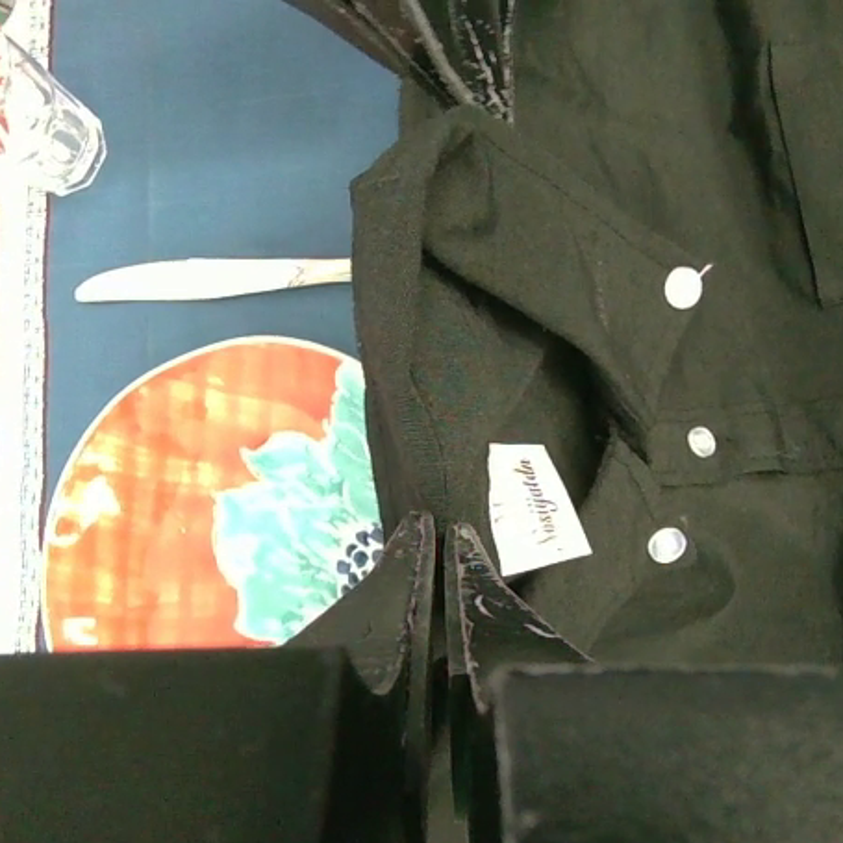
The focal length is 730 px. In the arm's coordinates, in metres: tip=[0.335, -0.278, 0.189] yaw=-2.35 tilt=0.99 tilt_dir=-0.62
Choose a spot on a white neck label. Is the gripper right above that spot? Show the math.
White neck label: at (538, 506)
Spot straight below the gripper: (447, 545)
Gap right in the picture ≈ 0.016 m
Gap up in the picture ≈ 0.008 m
Picture right, in the arm's axes = (cos(yaw), sin(yaw)) = (cos(-2.35), sin(-2.35)) = (-0.703, -0.711)
Picture up, in the arm's axes = (-sin(yaw), cos(yaw)) = (0.711, -0.703)
Move = gap right × picture right + gap up × picture up = 0.016 × (-0.703, -0.711) + 0.008 × (0.711, -0.703) = (-0.006, -0.017) m
Target = tip + move = (0.335, -0.278) + (-0.006, -0.017) = (0.329, -0.295) m
Distance to move = √((-0.006)² + (-0.017)²) = 0.018 m
Lined up (within 0.02 m)? 0.018 < 0.02, so yes
